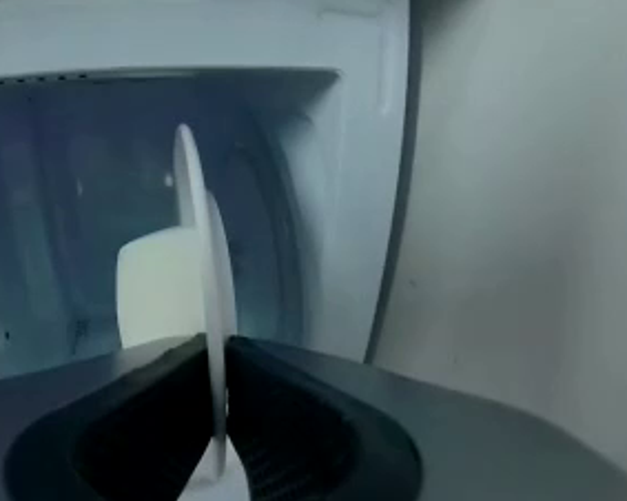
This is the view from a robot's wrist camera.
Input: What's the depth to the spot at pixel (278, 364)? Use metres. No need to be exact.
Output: Its depth is about 0.10 metres.
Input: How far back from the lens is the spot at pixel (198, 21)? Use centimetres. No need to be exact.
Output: Depth: 8 centimetres.
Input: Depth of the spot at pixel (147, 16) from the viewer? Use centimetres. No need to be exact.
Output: Approximately 7 centimetres.
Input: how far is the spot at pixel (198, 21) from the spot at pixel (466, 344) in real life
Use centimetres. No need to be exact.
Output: The distance is about 16 centimetres.
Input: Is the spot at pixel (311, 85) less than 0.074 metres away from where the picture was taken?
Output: no
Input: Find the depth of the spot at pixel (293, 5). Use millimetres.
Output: Depth: 86 millimetres.
